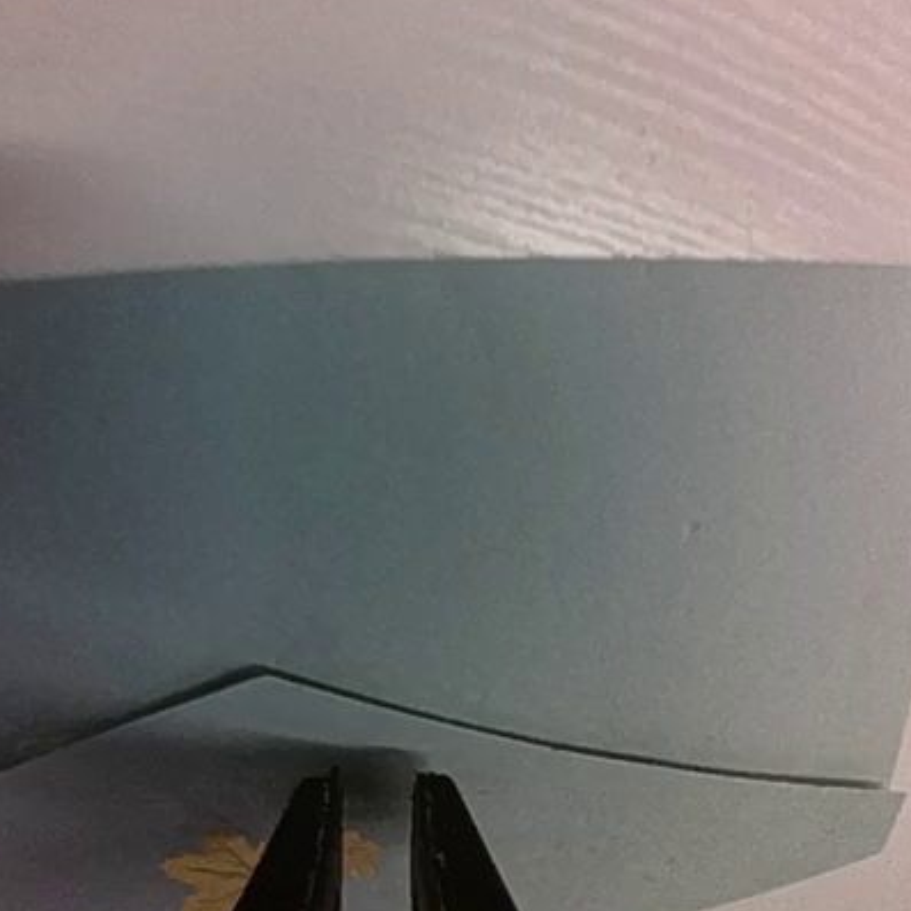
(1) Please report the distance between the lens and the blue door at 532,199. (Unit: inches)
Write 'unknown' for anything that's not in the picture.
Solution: unknown
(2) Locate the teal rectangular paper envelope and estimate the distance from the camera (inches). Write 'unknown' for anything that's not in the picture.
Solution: 427,489, 4.0 inches
